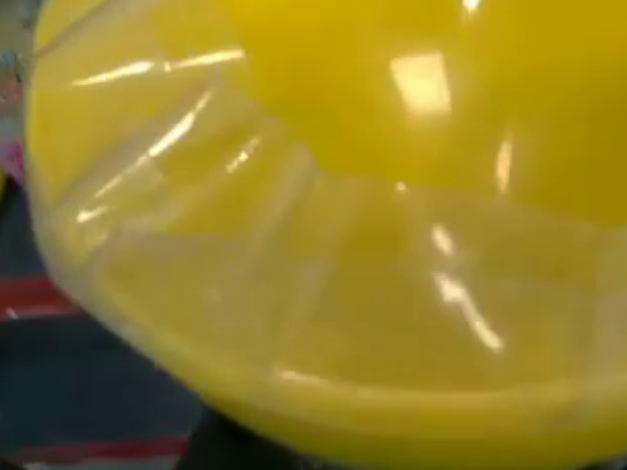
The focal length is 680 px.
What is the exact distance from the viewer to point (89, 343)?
101.8 centimetres

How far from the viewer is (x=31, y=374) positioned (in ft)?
3.337

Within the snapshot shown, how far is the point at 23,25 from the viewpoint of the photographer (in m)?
0.502

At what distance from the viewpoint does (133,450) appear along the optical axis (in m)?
0.959
